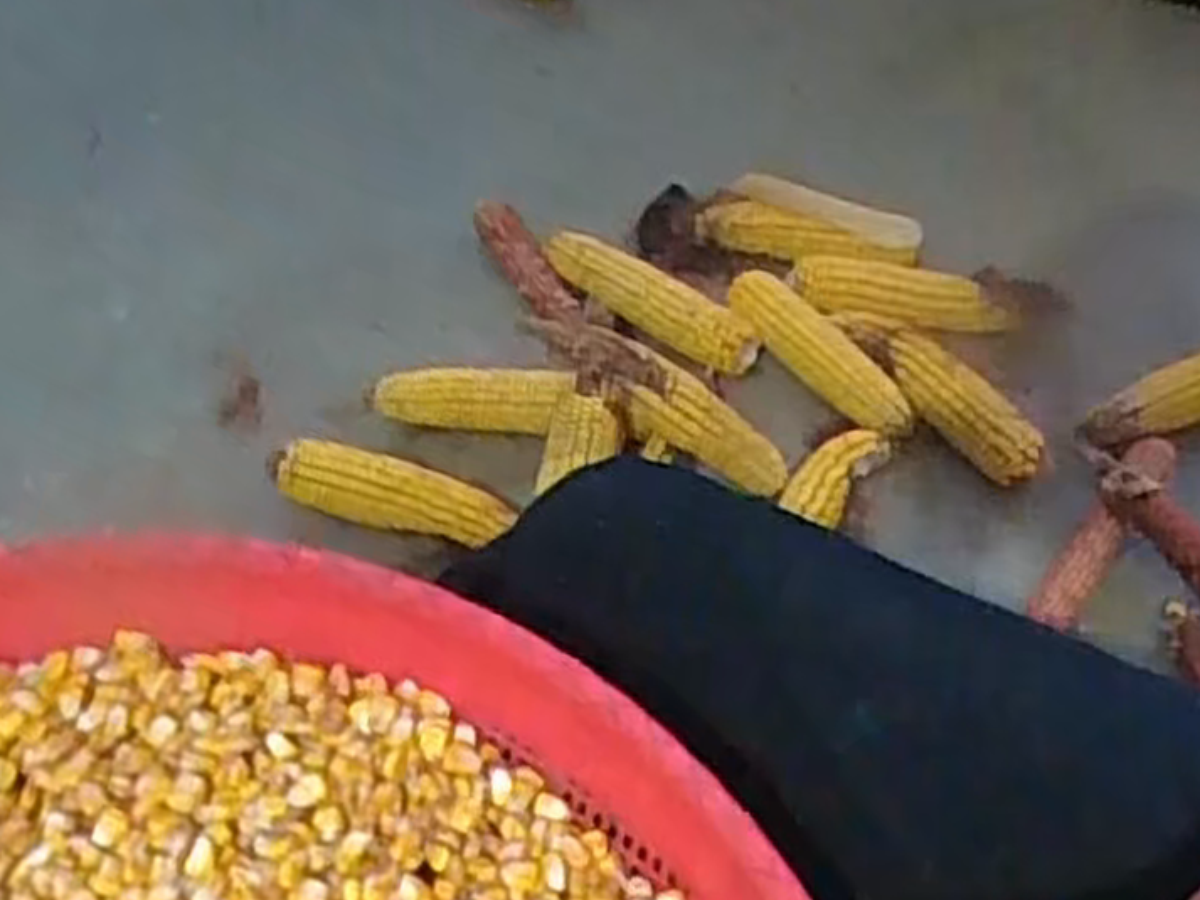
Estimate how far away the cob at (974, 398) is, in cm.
100.8
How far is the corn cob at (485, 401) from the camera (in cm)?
100.5
